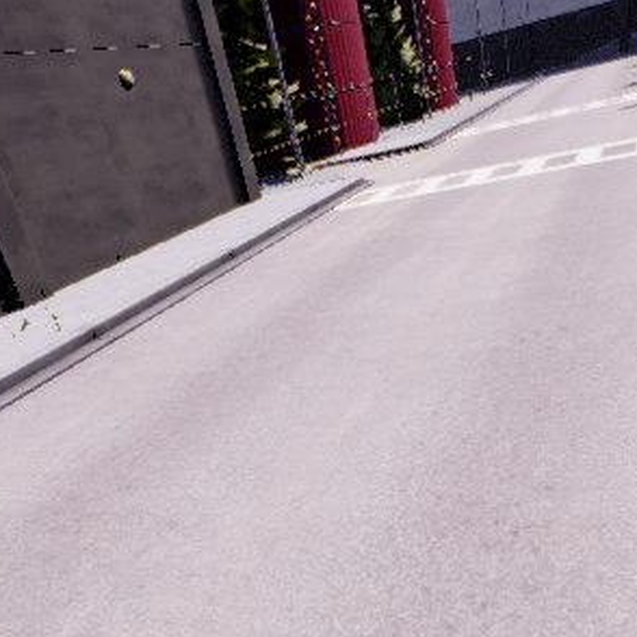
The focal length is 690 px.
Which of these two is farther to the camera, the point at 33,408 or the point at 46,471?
the point at 33,408

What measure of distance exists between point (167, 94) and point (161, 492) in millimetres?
17869

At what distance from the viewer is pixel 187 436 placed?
7123mm

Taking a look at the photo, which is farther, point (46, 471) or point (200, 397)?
point (200, 397)

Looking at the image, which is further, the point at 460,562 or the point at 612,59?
the point at 612,59

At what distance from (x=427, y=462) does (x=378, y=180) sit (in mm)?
20201

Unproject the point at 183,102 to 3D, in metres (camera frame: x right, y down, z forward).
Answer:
(-4.08, -6.18, 22.46)

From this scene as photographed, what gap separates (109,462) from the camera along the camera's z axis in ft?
22.8

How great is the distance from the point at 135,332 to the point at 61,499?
5962 mm

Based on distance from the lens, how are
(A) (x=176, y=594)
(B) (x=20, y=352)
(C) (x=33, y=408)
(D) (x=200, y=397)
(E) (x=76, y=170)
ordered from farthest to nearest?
(E) (x=76, y=170)
(B) (x=20, y=352)
(C) (x=33, y=408)
(D) (x=200, y=397)
(A) (x=176, y=594)

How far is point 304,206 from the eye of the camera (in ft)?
67.1

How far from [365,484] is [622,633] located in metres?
2.39

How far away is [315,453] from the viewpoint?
19.9ft

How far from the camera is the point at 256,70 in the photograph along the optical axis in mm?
32671

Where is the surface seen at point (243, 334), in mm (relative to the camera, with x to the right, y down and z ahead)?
(-1110, 323, 10356)

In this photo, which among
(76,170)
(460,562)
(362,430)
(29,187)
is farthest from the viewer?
(76,170)

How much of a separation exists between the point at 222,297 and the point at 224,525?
26.8 feet

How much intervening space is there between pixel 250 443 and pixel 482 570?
3098 mm

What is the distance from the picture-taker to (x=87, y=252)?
1778cm

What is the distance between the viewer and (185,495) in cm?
586

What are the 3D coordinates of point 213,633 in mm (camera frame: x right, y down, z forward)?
(-654, 1951, 3992)

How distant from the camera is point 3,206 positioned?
50.4ft

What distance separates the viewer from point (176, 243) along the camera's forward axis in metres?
19.7
